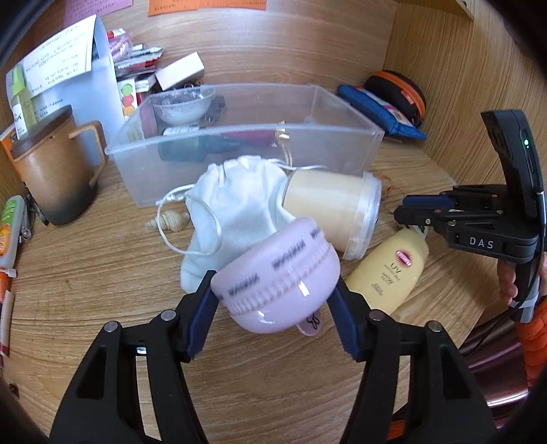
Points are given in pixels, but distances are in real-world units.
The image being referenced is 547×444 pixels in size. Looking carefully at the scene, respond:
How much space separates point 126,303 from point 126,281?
19 millimetres

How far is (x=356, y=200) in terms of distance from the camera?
12.7 centimetres

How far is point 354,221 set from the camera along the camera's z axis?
126mm

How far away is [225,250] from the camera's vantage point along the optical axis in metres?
0.12

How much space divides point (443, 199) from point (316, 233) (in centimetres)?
16.3

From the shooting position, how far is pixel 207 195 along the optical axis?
132 mm

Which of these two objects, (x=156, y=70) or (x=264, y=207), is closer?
(x=264, y=207)

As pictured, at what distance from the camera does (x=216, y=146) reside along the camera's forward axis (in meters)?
0.16

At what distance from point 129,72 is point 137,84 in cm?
2.4

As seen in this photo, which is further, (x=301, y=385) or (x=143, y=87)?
(x=143, y=87)

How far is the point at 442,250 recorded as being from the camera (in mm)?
185

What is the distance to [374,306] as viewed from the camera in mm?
115

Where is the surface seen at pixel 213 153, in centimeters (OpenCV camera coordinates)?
(-4.9, -5.5, 16.1)

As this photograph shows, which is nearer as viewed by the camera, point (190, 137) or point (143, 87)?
point (190, 137)

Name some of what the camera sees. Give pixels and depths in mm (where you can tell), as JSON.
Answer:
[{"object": "brown mug", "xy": [55, 170]}, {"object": "yellow sunscreen bottle", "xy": [390, 269], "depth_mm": 135}, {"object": "white drawstring pouch", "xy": [236, 212], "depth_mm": 128}, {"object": "pink jar", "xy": [279, 278], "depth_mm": 76}]

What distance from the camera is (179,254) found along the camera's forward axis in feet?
0.51

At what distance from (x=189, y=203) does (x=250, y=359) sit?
116 millimetres

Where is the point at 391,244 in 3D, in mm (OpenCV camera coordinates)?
(97, 19, 153)
